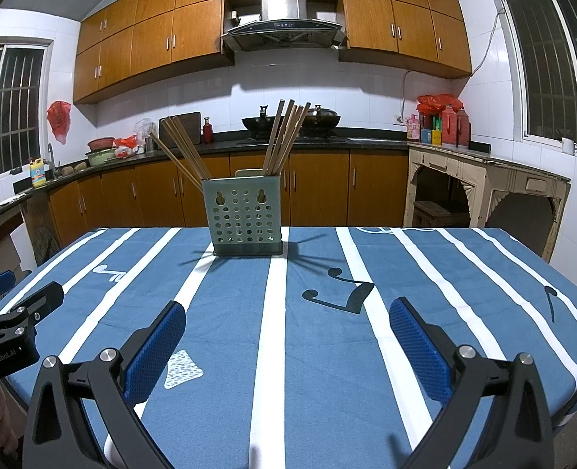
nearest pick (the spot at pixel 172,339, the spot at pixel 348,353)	The spot at pixel 172,339.
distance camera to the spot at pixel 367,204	159.4 cm.
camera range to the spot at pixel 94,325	25.0 cm.
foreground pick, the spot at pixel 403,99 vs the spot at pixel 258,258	The spot at pixel 258,258.
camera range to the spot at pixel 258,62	171.0 cm.
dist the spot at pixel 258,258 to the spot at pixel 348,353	24.9 cm.
